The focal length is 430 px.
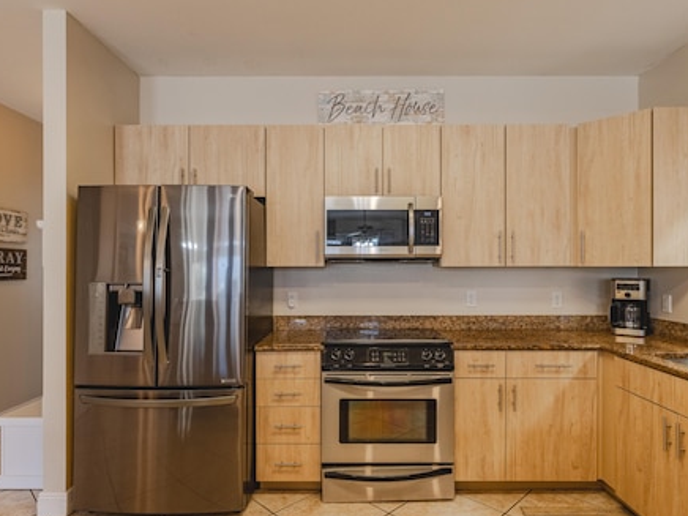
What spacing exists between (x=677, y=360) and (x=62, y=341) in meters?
3.25

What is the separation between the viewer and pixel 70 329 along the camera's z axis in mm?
2352

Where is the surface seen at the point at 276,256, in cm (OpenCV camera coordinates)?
(-44, -1, 285)

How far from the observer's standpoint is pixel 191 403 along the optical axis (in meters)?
2.26

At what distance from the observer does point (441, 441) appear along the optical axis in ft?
8.03

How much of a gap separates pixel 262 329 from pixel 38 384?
2.66 metres

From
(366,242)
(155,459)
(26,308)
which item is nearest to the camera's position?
(155,459)

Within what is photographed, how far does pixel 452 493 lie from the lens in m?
2.42

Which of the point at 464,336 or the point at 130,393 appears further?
the point at 464,336

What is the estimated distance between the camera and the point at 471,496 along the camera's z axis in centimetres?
247

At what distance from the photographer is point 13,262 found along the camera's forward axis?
3760 millimetres

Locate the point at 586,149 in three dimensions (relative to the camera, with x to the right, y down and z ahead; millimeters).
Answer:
(1554, -693, 2713)

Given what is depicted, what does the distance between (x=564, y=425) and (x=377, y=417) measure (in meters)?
1.11

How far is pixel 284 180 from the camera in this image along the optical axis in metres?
2.85

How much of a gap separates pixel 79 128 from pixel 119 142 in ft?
1.26

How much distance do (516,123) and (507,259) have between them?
3.08 ft

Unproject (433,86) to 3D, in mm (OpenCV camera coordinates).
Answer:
(658, -1252, 3147)

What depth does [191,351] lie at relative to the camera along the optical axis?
89.7 inches

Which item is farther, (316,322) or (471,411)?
(316,322)

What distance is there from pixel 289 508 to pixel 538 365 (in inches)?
65.2

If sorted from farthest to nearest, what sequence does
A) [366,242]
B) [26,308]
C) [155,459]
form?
[26,308]
[366,242]
[155,459]

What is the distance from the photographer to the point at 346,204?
2.73 meters
